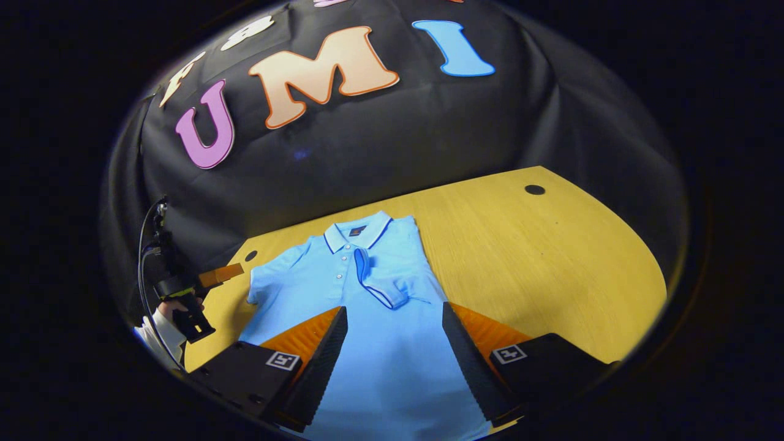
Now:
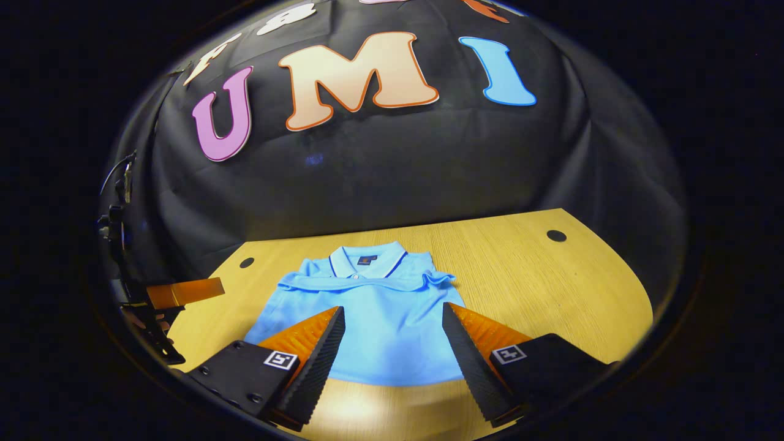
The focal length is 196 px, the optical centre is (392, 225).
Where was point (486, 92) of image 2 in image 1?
[444, 68]
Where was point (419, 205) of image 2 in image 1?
[398, 177]
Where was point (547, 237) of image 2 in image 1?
[526, 191]
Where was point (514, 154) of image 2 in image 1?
[481, 120]
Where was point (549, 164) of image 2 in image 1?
[520, 126]
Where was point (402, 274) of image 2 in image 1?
[388, 238]
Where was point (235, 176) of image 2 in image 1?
[227, 179]
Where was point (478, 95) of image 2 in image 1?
[437, 71]
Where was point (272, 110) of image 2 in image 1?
[251, 114]
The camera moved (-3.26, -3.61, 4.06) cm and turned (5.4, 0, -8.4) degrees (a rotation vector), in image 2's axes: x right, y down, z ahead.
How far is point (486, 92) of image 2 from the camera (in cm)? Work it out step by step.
Match in image 1: (444, 68)
Lens distortion: too large to triangulate
Depth by eye ≈ 33.2 cm
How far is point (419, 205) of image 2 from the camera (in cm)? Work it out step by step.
Match in image 1: (398, 177)
Lens distortion: too large to triangulate
Depth by eye ≈ 48.8 cm
